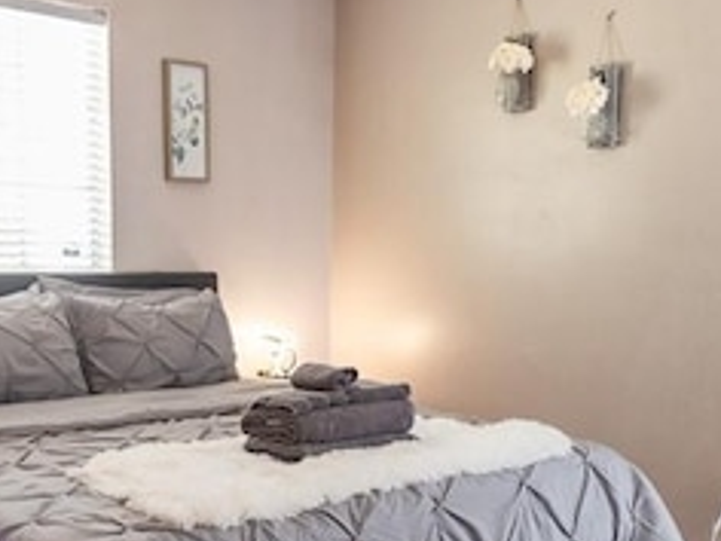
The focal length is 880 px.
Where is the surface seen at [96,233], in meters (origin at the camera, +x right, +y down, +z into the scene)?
(-1.11, -0.14, 3.65)

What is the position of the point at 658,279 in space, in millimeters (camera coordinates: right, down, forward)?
(1035, 46, 3139)

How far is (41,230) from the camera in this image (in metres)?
3.49

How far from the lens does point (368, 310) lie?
14.0 feet

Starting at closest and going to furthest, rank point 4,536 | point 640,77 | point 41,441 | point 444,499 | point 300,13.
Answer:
point 4,536 < point 444,499 < point 41,441 < point 640,77 < point 300,13

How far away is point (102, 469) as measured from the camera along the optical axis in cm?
190

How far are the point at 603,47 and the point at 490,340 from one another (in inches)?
47.6

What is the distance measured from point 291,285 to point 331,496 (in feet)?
8.44

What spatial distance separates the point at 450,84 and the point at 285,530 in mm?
2632

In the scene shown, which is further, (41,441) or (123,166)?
(123,166)

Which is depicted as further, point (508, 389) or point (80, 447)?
point (508, 389)

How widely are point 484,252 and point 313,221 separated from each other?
0.99 metres

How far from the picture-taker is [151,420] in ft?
8.35

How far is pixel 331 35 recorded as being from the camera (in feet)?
14.5

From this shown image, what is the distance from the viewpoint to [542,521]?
2027 millimetres

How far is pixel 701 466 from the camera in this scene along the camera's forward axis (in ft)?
9.85

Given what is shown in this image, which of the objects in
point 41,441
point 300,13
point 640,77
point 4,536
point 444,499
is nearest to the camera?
point 4,536

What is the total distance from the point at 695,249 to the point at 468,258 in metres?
1.00

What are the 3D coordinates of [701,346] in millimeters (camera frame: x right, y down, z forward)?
(1144, 271, 3013)

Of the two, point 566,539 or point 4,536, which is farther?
point 566,539

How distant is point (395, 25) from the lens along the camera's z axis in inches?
162

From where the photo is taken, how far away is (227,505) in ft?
5.28

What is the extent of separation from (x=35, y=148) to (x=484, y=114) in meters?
1.82
